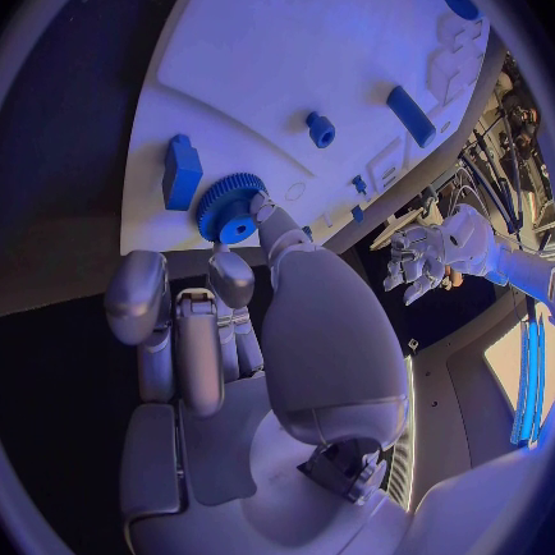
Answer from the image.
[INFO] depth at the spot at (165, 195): 6.6cm
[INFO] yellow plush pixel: No yellow plush in view
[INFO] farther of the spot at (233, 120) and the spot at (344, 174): The spot at (344, 174)
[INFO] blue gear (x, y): (229, 209)
